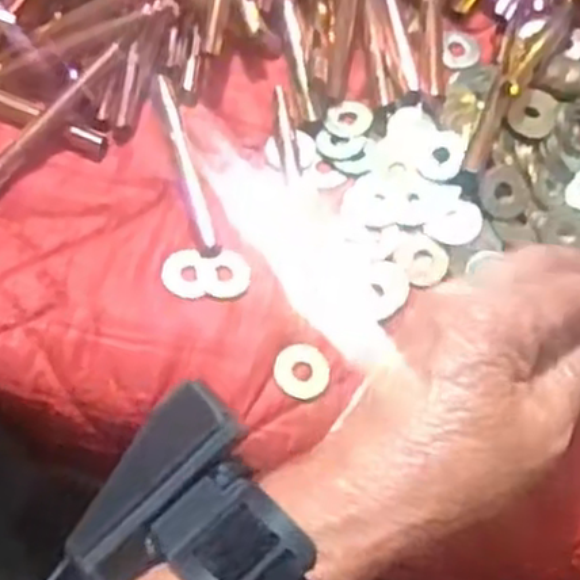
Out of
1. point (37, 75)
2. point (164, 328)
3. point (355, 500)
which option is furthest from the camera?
point (37, 75)

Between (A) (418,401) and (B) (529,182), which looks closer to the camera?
(A) (418,401)

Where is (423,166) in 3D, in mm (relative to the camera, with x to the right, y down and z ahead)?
(58, -54, 431)

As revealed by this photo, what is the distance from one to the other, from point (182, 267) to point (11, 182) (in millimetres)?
85

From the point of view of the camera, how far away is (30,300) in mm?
398

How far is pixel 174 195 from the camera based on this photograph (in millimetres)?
425

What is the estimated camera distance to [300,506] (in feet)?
1.01

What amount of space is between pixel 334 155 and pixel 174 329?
0.360 ft

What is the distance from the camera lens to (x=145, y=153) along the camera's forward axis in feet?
1.41

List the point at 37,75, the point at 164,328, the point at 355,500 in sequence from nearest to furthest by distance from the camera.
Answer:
the point at 355,500
the point at 164,328
the point at 37,75

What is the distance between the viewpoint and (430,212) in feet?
1.38

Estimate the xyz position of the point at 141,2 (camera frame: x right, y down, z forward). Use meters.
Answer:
(-0.065, -0.127, 0.427)

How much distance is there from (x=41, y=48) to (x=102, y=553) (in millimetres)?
230

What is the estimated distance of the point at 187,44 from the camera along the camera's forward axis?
45.1 centimetres

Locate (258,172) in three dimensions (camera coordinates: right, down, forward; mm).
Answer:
(-14, -52, 432)

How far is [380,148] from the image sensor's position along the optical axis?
439mm

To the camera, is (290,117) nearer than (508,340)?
No

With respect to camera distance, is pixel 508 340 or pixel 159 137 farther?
pixel 159 137

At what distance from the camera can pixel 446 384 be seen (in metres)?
0.32

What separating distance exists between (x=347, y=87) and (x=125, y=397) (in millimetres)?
177

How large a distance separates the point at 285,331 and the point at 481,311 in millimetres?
100

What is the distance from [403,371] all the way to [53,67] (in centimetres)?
22.2

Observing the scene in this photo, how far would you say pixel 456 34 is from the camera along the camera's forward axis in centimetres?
47.6
